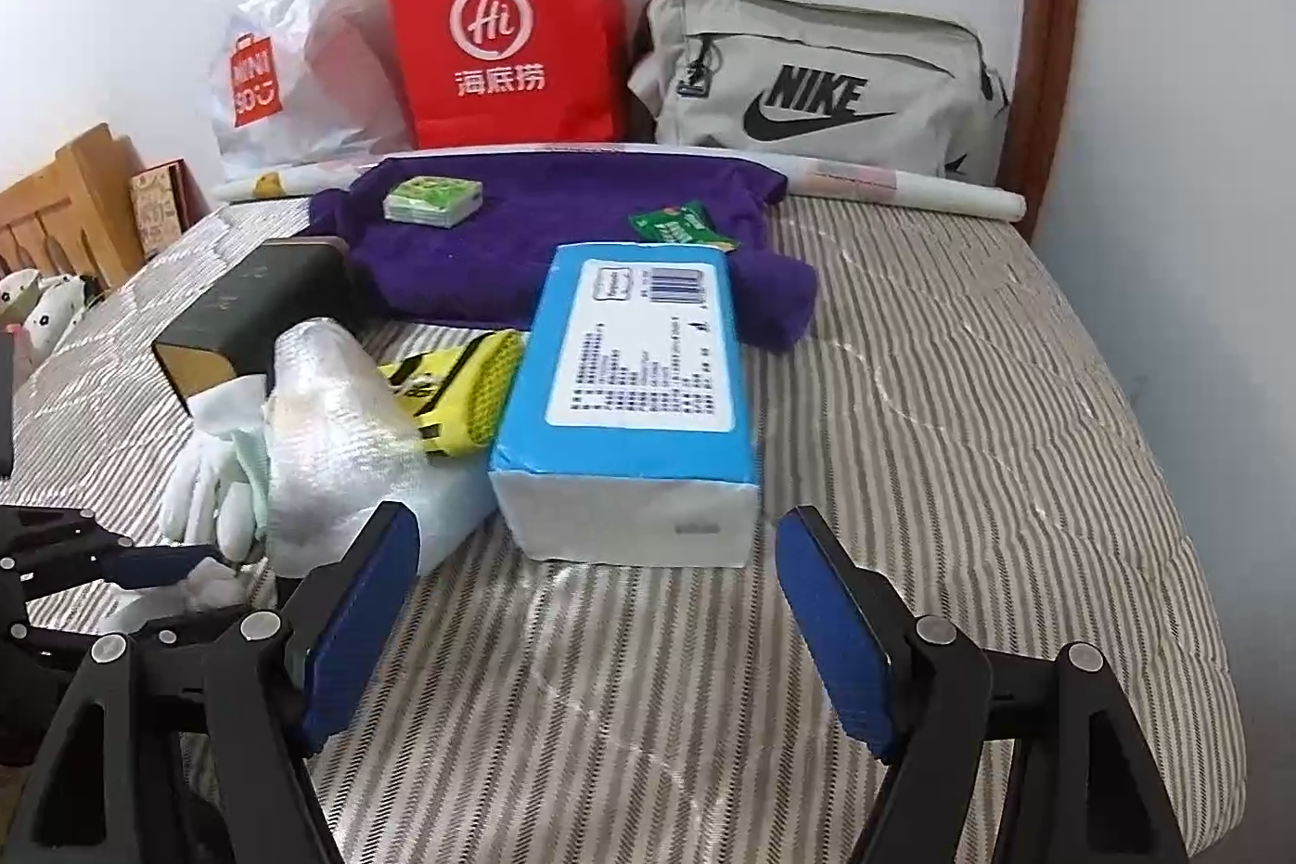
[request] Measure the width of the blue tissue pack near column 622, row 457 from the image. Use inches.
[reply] 3.3 in.
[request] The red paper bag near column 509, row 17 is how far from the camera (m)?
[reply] 0.480 m.
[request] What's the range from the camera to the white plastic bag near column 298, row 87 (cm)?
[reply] 49.1 cm.
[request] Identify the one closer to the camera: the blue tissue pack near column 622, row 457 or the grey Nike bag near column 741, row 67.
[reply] The blue tissue pack.
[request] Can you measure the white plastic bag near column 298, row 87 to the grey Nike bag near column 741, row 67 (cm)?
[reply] 44.5 cm.
